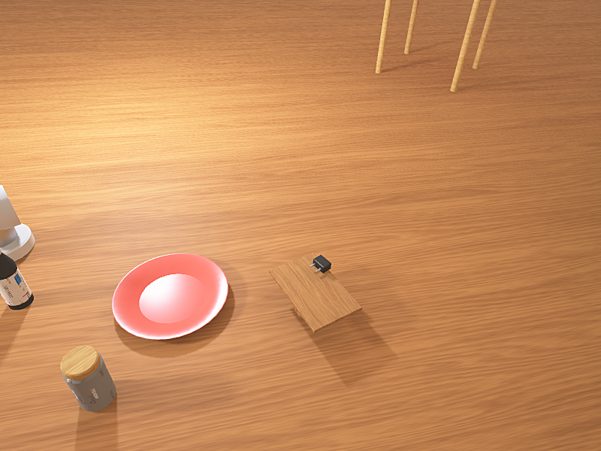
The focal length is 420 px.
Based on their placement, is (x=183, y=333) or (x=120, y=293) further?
(x=120, y=293)

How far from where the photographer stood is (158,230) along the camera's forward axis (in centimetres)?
112.0

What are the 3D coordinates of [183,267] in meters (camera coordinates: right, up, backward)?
(-0.279, -0.100, -1.005)

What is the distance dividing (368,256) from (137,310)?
1.834ft

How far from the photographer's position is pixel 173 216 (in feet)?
3.83

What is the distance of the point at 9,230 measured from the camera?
3.286 feet

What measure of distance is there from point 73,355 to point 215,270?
36.0 cm

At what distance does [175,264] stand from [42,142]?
83.6 cm

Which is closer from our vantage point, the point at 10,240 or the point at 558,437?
the point at 558,437

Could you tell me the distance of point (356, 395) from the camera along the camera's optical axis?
0.78m

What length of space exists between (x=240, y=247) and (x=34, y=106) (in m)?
1.20

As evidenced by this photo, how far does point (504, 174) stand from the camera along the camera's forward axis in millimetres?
1394

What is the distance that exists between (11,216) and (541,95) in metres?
2.11

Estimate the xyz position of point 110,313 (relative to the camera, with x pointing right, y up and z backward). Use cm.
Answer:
(-40.9, -19.0, -90.4)

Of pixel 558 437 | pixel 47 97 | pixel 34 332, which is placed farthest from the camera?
pixel 47 97

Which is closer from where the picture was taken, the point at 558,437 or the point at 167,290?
the point at 558,437

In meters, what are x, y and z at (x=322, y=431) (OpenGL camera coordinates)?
(0.038, -0.355, -0.728)

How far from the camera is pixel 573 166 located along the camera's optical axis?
1.45 metres

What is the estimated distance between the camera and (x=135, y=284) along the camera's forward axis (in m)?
0.96

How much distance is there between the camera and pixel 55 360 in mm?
815

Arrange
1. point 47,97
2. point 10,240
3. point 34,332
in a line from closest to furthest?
1. point 34,332
2. point 10,240
3. point 47,97

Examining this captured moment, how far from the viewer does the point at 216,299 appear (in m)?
0.93

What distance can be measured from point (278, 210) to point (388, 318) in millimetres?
453
